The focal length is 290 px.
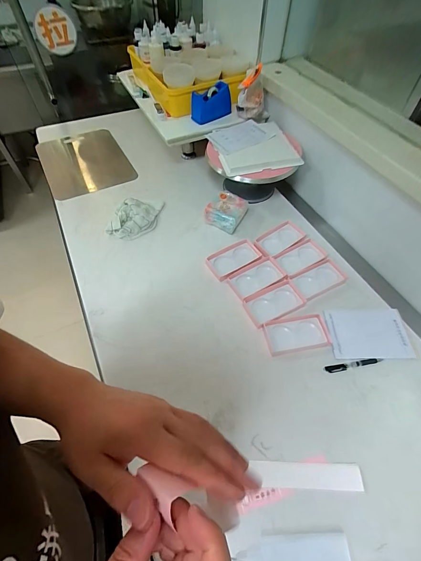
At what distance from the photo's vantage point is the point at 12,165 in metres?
2.295

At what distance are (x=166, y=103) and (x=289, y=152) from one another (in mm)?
487

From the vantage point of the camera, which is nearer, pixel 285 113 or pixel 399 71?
pixel 285 113

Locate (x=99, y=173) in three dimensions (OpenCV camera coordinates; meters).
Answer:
(-0.519, -0.501, 1.352)

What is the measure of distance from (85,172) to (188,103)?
2.285 ft

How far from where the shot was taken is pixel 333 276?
31.27 inches

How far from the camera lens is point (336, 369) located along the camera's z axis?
0.659 m

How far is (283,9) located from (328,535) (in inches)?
52.37

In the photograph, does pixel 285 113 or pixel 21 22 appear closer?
pixel 285 113

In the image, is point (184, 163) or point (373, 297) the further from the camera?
point (184, 163)

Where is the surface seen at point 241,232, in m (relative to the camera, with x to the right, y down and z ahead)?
(0.098, -0.150, 0.902)

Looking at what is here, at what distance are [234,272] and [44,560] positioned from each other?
634 millimetres

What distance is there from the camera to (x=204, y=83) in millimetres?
963

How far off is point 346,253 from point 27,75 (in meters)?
1.927

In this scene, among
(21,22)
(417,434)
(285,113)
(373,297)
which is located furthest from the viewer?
(21,22)

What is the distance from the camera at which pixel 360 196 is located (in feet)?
3.020

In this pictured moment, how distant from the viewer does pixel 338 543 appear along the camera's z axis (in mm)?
475

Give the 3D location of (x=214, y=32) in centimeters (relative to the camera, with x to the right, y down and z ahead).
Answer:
(1.6, -99.4, 115.3)

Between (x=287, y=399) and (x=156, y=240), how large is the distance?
1.842 feet

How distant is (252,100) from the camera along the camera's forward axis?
0.974m

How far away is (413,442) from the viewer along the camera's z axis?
573 mm

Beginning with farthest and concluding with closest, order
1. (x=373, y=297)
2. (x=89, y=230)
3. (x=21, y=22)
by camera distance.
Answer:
(x=21, y=22), (x=89, y=230), (x=373, y=297)

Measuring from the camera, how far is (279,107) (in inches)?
38.86
